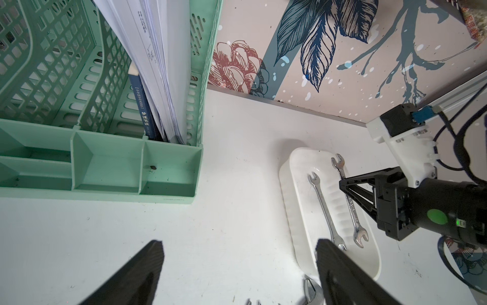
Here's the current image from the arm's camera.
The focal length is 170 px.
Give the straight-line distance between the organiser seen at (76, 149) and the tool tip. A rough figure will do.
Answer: 10 inches
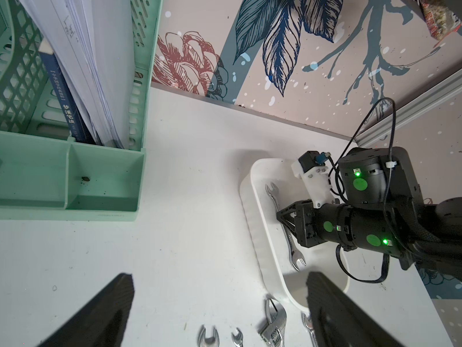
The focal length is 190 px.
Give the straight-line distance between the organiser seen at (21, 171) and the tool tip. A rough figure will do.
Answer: 12 inches
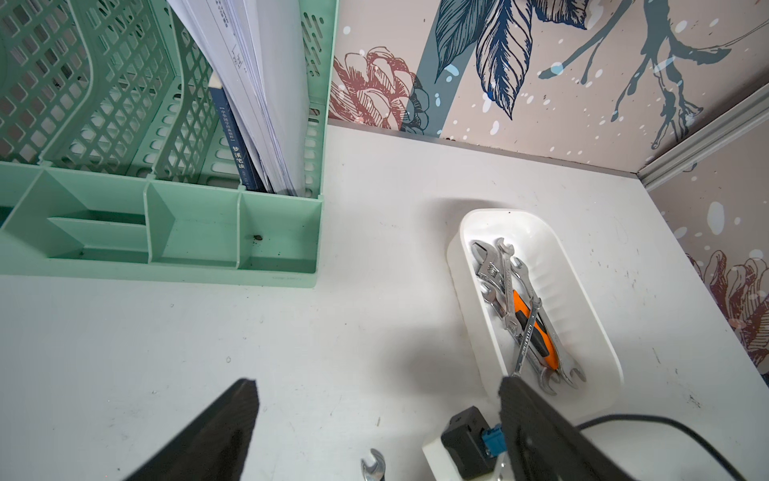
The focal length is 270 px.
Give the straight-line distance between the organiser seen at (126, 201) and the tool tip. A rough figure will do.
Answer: 13 inches
